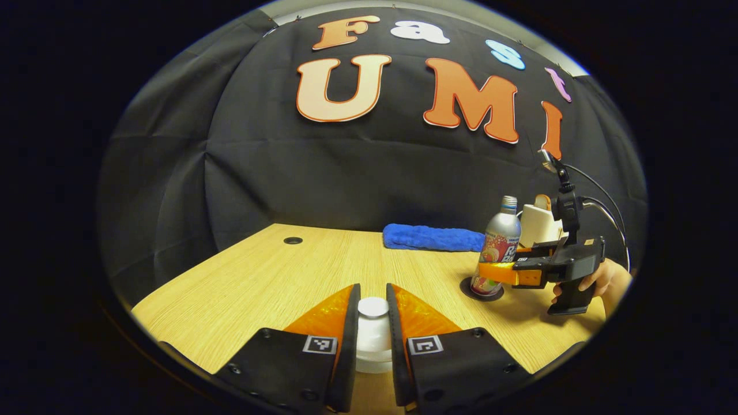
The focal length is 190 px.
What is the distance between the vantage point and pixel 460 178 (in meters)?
0.521

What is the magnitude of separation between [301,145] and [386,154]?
0.269 meters

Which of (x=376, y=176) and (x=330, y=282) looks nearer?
(x=330, y=282)

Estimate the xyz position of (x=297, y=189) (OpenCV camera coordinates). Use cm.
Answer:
(-24.0, -7.8, 57.5)

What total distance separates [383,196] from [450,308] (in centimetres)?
41.4

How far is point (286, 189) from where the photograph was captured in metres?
0.571

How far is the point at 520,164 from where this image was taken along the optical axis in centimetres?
47.7

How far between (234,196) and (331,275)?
49.4cm

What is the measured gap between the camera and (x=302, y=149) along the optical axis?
1.742 feet

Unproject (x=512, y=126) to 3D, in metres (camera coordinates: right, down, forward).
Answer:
(0.480, -0.321, 0.414)

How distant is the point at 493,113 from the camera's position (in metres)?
0.411

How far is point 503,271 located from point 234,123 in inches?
33.32

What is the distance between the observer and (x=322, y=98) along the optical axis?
47.6cm

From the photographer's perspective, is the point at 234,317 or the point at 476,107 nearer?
the point at 234,317

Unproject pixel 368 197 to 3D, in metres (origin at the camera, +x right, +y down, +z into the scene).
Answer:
(-0.004, -0.045, 0.577)

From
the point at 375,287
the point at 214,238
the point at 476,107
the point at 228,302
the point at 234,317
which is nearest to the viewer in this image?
the point at 234,317

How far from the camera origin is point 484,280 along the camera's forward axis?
0.843 ft

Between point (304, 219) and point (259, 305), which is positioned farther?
point (304, 219)

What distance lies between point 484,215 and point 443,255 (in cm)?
25.9

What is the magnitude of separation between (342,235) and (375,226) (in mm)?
116

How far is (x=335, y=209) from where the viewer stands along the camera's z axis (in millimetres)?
600

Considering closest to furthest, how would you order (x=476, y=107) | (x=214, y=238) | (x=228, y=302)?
(x=228, y=302) → (x=476, y=107) → (x=214, y=238)

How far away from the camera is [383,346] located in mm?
76
